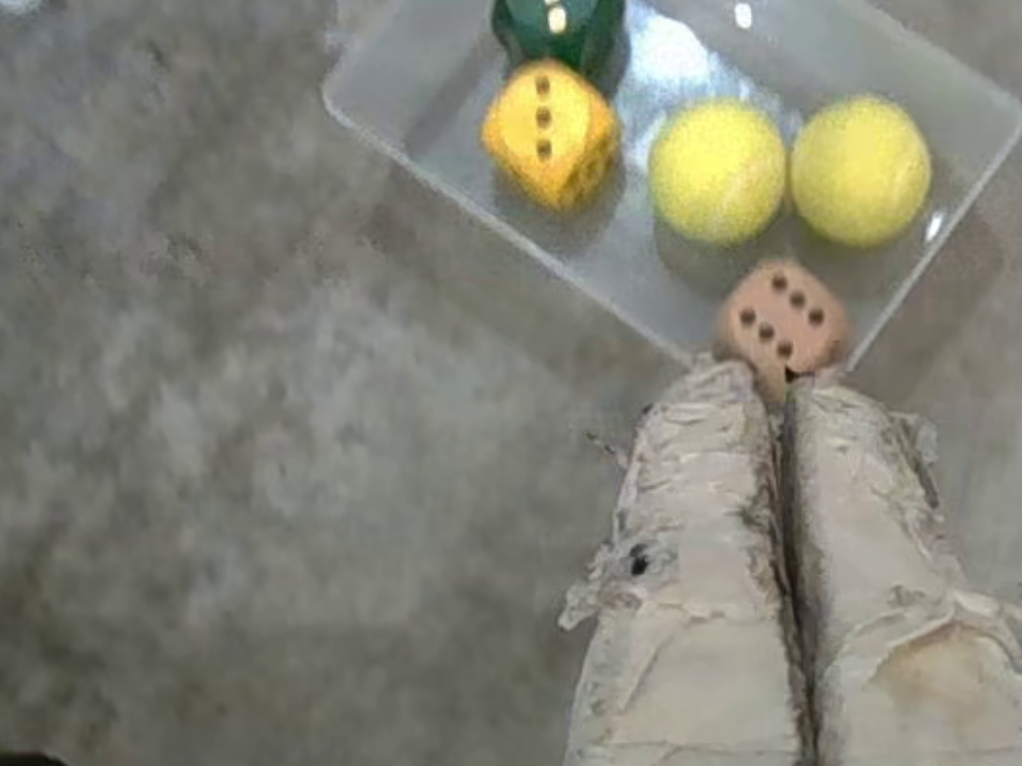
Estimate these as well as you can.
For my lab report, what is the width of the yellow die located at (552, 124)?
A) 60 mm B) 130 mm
A) 60 mm
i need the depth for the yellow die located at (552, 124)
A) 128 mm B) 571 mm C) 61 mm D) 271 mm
B) 571 mm
